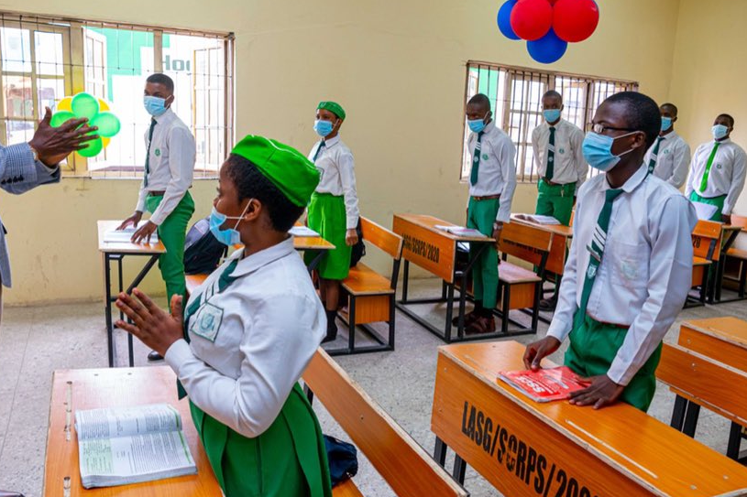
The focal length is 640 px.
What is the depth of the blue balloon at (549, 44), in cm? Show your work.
Edge pixels: (530, 57), (564, 40)
Actual size ~ 28.9 cm
Size in the image = sqrt((564 - 530)**2 + (57 - 40)**2) = 38 px
Depth = focal length * actual size / size in the image = 640 * 28.9 / 38 = 486.7 cm
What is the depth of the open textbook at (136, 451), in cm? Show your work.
Edge pixels: (78, 450), (186, 440)
Actual size ~ 24.7 cm
Size in the image = sqrt((186 - 78)**2 + (450 - 440)**2) = 108 px
Depth = focal length * actual size / size in the image = 640 * 24.7 / 108 = 146.4 cm
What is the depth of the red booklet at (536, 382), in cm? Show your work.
Edge pixels: (498, 377), (585, 385)
Actual size ~ 27.7 cm
Size in the image = sqrt((585 - 498)**2 + (385 - 377)**2) = 87 px
Depth = focal length * actual size / size in the image = 640 * 27.7 / 87 = 203.8 cm
